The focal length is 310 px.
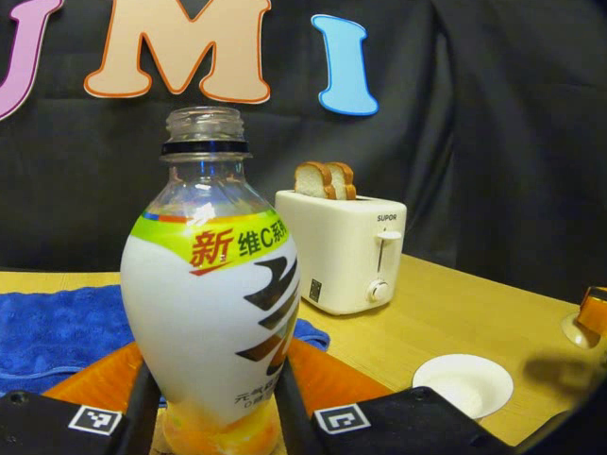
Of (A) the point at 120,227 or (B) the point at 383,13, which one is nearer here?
(A) the point at 120,227

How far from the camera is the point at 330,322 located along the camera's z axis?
397 millimetres

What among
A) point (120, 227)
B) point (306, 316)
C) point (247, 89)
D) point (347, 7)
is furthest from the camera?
point (347, 7)

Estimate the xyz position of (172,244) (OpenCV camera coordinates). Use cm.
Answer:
(-3.4, 0.5, 7.4)

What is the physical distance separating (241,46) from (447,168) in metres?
0.826

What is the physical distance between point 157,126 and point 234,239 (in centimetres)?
52.2

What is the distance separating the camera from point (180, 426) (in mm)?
108

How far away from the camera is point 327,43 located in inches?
25.54

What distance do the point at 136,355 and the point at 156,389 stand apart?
1.9cm

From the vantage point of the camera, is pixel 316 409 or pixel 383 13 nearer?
pixel 316 409

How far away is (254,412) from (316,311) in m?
0.326

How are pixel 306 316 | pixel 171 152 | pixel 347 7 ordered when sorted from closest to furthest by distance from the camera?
pixel 171 152 → pixel 306 316 → pixel 347 7

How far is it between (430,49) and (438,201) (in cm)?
60.6

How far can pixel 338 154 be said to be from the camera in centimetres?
73.2

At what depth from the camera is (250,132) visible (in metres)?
0.609

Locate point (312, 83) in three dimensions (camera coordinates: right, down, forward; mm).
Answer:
(42, -387, 658)

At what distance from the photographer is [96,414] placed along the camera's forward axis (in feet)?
0.180

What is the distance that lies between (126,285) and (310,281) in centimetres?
36.9

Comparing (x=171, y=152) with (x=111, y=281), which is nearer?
(x=171, y=152)

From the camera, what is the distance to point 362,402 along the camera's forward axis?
0.254 ft

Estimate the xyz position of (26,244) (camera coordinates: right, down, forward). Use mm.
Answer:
(-509, 51, 394)

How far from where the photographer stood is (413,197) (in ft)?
2.998

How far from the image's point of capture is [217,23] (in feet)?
1.574
